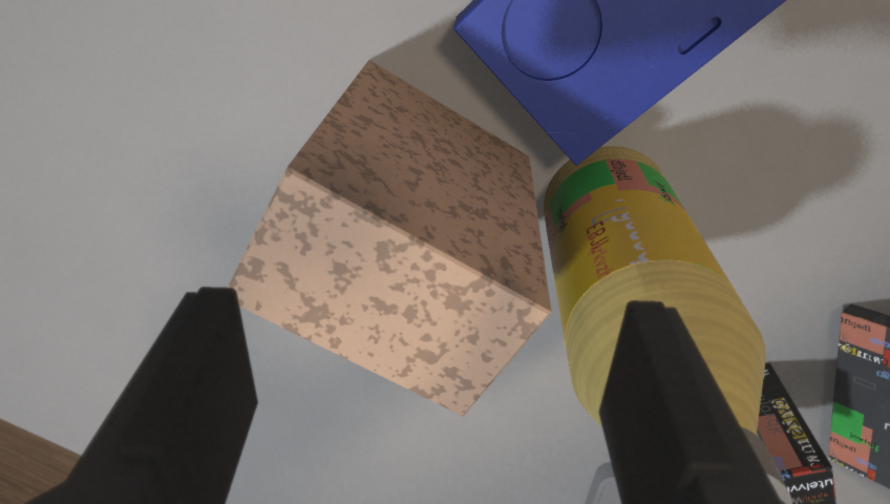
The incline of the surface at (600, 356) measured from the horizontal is 66°.
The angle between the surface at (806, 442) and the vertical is 0°.
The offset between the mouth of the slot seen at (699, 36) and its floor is 0.4 cm.
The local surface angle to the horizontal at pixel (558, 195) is 90°.
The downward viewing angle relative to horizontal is 61°.
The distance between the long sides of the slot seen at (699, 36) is 0.4 cm.
